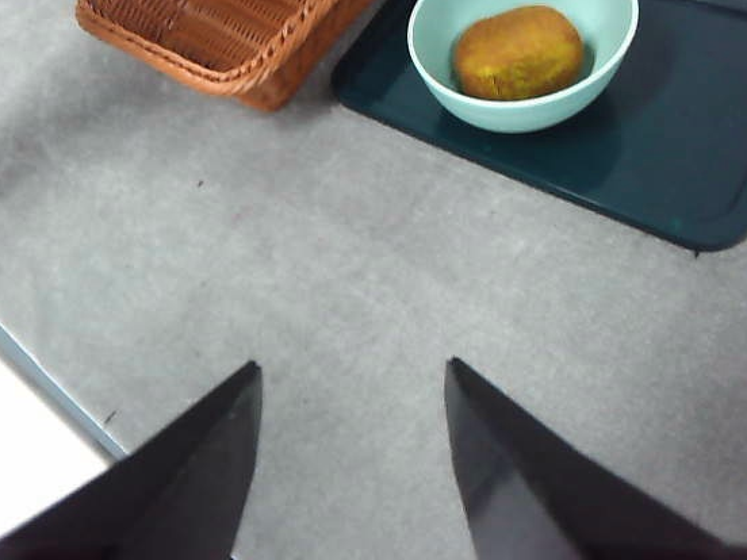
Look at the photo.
Query: relative position of the golden fruit at pixel (518, 53) wrt fingertips in gripper coords
[mm]
Result: 92 mm to the right; 43 mm up; 244 mm forward
